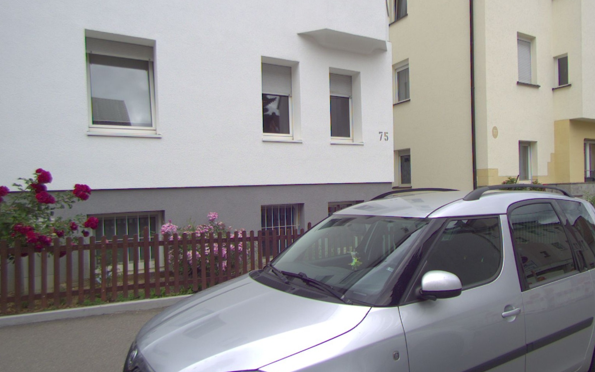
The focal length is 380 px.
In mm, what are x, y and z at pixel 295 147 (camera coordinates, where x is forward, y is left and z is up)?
(7873, 41, 765)

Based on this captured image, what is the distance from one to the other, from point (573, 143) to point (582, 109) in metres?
1.19

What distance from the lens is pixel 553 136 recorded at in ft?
44.8

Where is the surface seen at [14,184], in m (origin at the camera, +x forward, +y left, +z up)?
(4.77, 3.51, 0.02)

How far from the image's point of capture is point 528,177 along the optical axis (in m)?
13.4

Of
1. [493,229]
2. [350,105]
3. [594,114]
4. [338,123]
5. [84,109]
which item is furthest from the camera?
[594,114]

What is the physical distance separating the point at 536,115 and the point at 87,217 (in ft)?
46.3

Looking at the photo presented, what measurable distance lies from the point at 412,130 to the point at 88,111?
37.0 ft

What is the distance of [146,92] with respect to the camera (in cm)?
699

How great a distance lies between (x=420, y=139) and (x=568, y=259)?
1188 cm

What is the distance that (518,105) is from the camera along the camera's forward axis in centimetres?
1286

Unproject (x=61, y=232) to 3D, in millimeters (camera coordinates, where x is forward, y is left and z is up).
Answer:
(5431, 3338, -640)

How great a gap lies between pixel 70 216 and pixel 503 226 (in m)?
5.91

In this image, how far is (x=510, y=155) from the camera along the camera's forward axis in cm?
1264

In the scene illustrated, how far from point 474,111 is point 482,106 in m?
0.28

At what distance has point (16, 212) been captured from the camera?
4561mm

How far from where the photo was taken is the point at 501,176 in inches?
487

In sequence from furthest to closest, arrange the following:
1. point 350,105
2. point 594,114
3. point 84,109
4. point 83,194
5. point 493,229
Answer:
point 594,114 → point 350,105 → point 84,109 → point 83,194 → point 493,229

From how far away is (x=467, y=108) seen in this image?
40.9 ft

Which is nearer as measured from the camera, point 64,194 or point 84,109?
point 64,194

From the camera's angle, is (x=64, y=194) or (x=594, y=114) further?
(x=594, y=114)

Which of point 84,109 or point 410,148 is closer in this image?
point 84,109

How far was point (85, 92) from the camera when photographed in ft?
21.3
